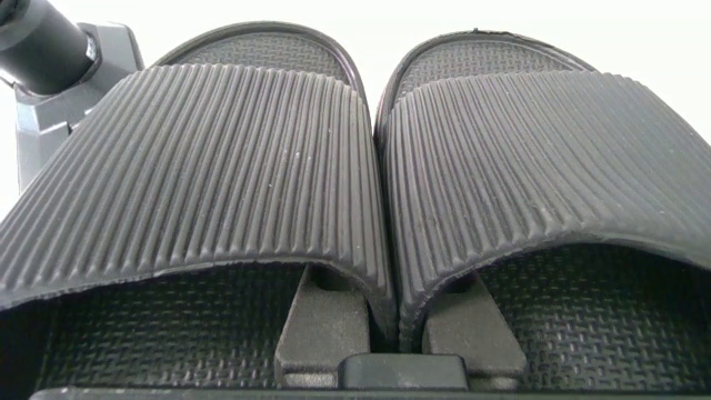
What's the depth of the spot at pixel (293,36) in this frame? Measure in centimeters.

14.6 cm

